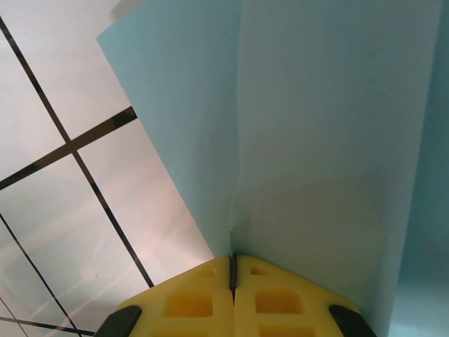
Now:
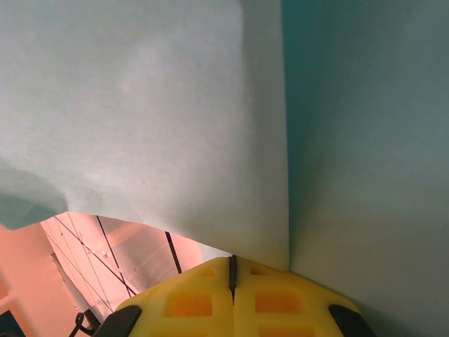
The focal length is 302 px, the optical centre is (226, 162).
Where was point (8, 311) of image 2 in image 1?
out of view
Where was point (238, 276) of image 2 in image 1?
on the gripper
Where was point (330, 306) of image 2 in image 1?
on the gripper
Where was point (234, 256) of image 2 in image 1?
on the gripper
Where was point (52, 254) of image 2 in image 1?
out of view
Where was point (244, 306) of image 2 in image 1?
on the gripper
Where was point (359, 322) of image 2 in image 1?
on the gripper
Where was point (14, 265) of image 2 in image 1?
out of view
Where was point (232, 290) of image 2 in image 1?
on the gripper
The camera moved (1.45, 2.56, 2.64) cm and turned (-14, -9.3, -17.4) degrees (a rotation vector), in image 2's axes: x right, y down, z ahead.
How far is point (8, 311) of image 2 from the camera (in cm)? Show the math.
Match in image 1: out of view, so can't triangulate
Depth ≈ 63.8 cm
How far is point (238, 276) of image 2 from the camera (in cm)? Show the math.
Match in image 1: it moves with the camera, so can't triangulate
Depth ≈ 7.6 cm
